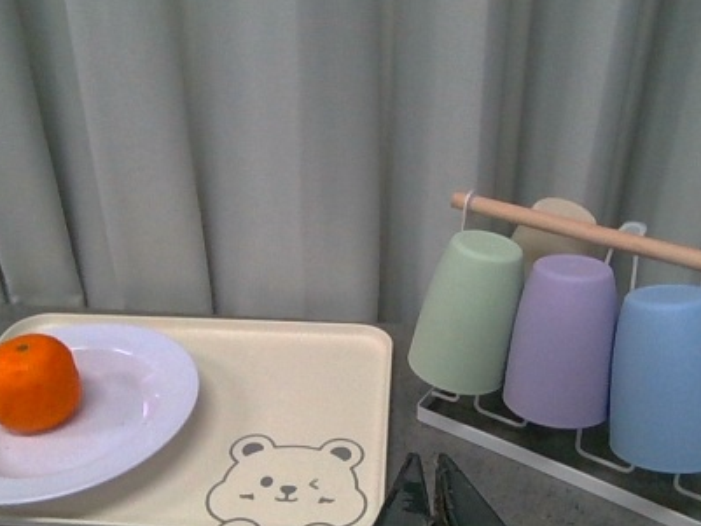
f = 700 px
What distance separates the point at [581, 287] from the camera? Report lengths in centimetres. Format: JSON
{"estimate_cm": 46}
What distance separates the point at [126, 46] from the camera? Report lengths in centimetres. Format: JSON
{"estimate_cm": 61}
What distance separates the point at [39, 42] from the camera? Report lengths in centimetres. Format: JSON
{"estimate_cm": 64}
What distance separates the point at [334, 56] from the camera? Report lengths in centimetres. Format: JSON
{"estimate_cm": 61}
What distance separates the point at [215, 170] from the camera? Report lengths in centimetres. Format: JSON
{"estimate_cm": 69}
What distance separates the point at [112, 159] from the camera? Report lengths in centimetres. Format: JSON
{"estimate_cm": 66}
